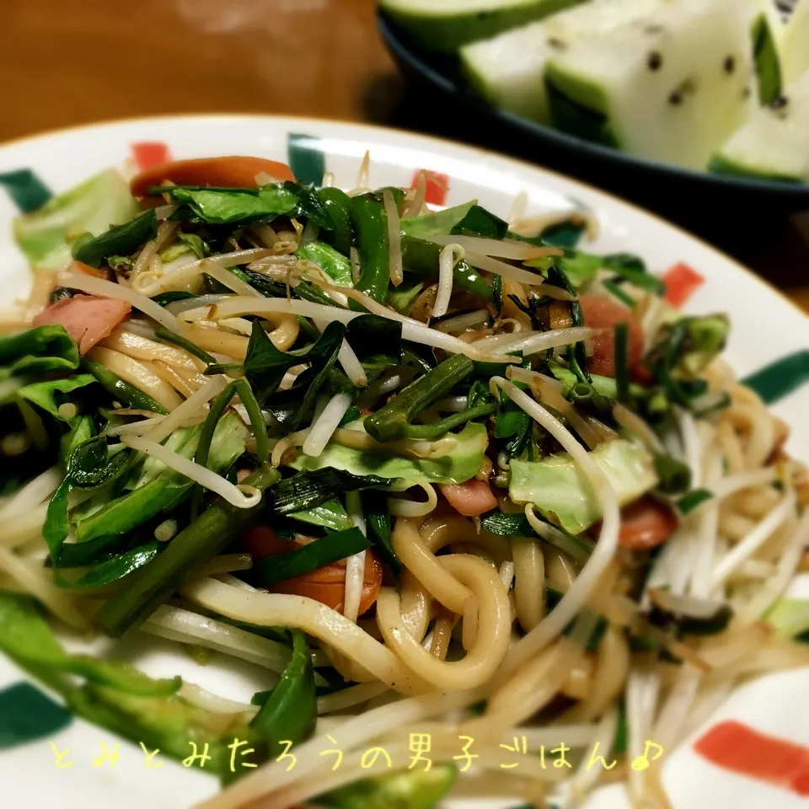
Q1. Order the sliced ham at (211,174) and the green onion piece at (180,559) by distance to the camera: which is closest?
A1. The green onion piece.

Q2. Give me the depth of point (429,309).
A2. 29.5 cm.

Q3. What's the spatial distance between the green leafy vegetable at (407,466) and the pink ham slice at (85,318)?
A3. 9.3 cm.

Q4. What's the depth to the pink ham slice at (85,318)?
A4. 28.4 cm.

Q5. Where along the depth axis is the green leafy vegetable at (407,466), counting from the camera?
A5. 27.5 cm.

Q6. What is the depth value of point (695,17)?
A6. 45.4 cm.

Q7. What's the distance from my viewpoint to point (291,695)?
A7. 25.9 cm.

